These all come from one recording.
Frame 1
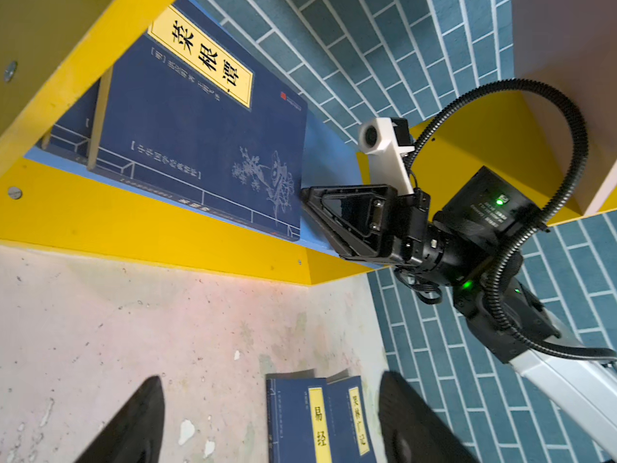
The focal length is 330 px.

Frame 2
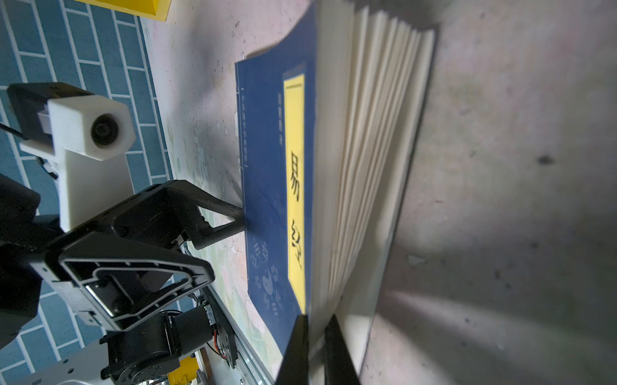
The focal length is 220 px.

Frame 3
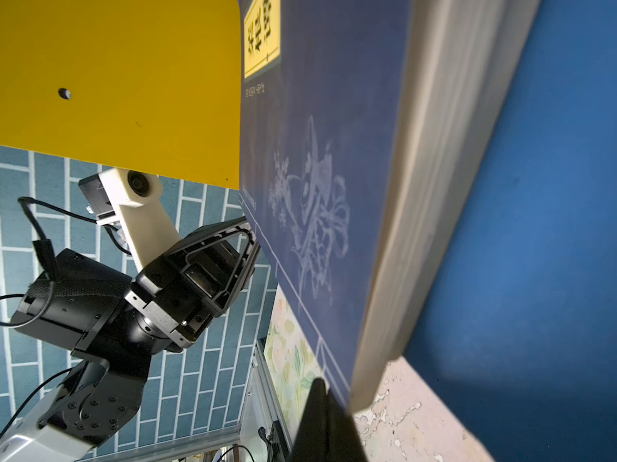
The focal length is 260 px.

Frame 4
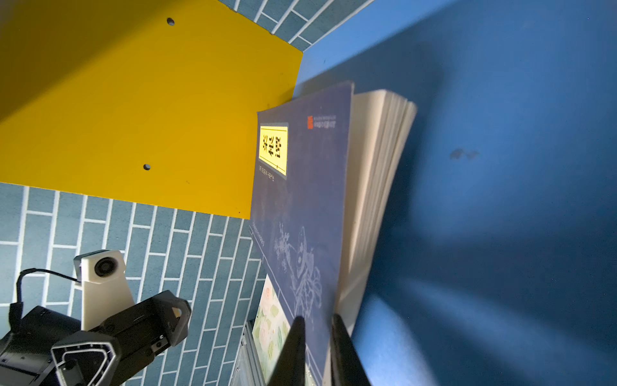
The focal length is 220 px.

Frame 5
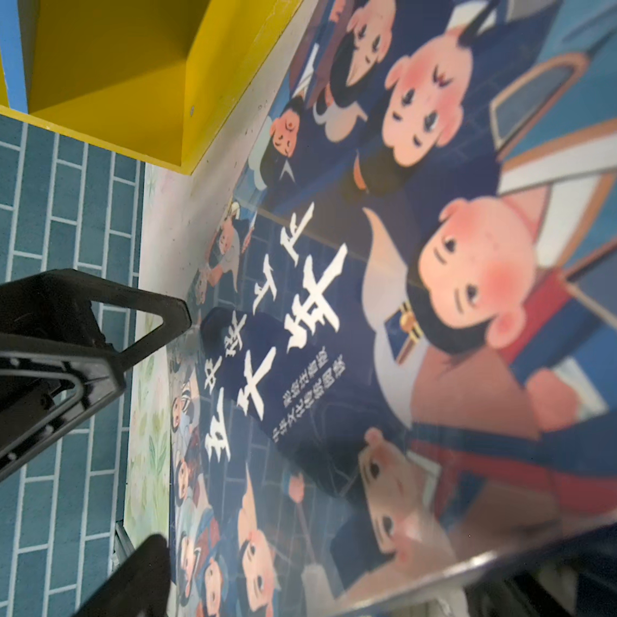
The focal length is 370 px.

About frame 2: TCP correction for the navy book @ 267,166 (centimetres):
left 2.6; up 4.6
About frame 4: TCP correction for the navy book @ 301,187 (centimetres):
left 0.5; up 3.8
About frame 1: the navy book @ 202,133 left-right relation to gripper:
left
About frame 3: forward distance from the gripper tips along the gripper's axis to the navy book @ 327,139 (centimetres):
1.1
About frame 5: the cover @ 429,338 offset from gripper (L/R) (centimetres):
right 2.3
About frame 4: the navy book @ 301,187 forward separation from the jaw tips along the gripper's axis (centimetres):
5.4
